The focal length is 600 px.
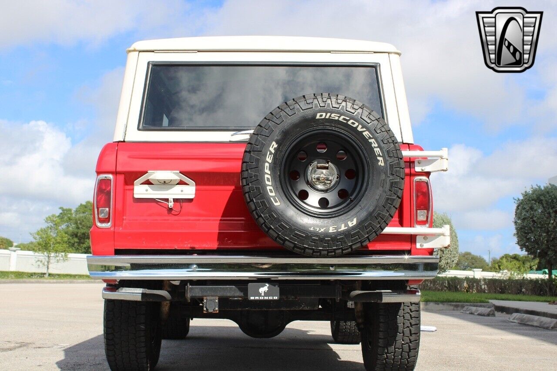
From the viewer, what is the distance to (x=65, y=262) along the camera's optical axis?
4631 cm

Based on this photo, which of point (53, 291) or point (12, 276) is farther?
point (12, 276)

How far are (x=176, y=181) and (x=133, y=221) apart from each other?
395 millimetres

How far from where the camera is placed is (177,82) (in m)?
4.48

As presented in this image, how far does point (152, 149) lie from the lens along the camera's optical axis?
4.10 m

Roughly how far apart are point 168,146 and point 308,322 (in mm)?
6691

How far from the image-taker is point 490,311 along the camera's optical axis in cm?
1313

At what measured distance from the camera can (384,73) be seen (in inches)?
176

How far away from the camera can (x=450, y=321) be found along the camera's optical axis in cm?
1116

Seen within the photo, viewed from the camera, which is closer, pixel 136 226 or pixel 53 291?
pixel 136 226

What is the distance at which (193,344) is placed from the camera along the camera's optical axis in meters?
7.05

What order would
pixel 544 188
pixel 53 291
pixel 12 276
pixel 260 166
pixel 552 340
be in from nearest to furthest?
pixel 260 166 < pixel 552 340 < pixel 53 291 < pixel 544 188 < pixel 12 276

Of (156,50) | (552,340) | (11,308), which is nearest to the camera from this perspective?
(156,50)

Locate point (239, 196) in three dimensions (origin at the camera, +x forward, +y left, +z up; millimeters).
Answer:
(4109, 269, -78)

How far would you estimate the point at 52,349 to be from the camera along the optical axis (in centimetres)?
637

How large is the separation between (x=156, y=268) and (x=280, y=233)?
863 millimetres

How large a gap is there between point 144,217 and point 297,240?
1.13m

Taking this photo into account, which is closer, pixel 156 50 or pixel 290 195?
pixel 290 195

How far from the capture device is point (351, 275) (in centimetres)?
386

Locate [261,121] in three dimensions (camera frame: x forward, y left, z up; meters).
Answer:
(3.90, 0.11, 0.42)

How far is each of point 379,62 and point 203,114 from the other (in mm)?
1387

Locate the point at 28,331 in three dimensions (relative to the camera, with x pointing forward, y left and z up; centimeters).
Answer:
(802, 337, -197)

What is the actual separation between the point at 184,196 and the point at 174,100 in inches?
31.9
